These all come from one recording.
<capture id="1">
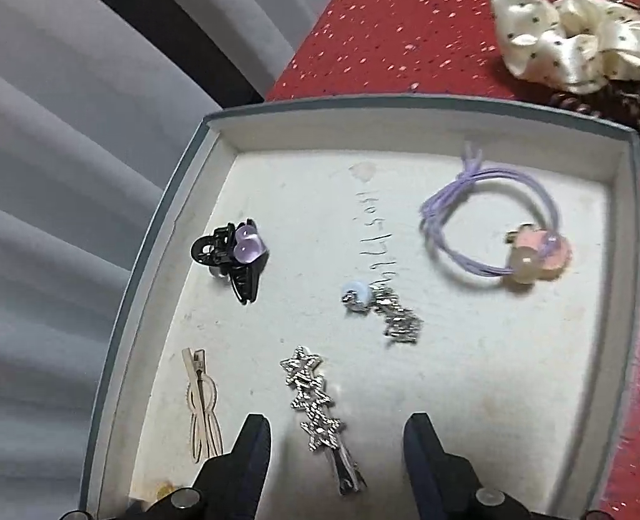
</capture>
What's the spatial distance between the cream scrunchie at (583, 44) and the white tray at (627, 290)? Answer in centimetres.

11.4cm

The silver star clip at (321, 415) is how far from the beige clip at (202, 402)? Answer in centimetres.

6.5cm

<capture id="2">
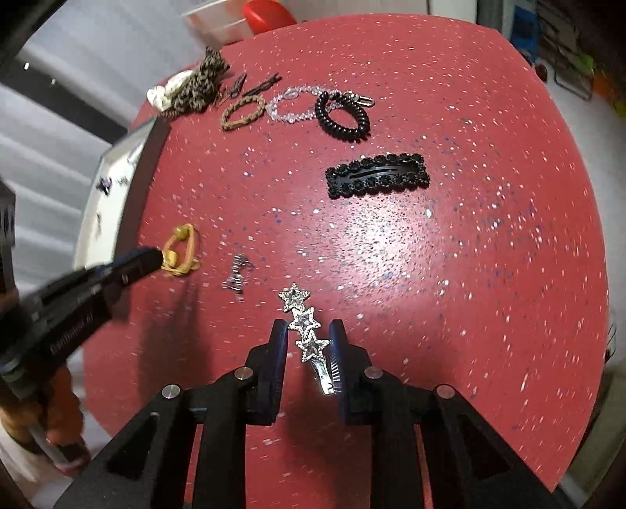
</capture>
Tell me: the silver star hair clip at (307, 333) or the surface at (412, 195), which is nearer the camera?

the silver star hair clip at (307, 333)

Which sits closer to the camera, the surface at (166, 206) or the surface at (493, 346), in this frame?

the surface at (493, 346)

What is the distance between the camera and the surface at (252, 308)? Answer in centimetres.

18.7cm

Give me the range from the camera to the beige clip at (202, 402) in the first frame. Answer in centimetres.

17.2cm

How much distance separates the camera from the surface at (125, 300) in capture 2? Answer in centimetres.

24.7cm

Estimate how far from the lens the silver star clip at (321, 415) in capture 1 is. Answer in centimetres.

14.4cm

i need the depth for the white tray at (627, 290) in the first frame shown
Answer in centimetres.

9.5cm

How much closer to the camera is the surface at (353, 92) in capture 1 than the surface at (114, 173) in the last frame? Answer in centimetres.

10.8cm

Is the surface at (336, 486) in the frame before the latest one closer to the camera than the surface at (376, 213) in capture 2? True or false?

true

